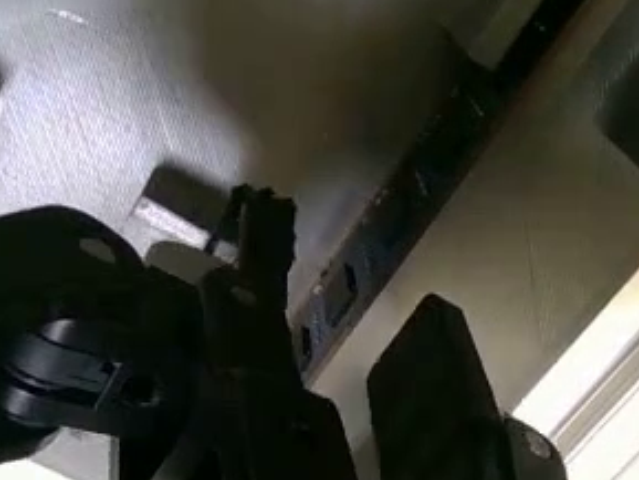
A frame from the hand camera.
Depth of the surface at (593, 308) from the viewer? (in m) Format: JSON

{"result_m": 0.175}

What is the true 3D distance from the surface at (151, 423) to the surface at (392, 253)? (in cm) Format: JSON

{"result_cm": 5.8}

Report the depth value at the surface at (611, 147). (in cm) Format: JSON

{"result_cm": 16.0}

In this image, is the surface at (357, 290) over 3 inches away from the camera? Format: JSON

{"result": true}

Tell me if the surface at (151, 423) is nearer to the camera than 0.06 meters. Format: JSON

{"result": false}

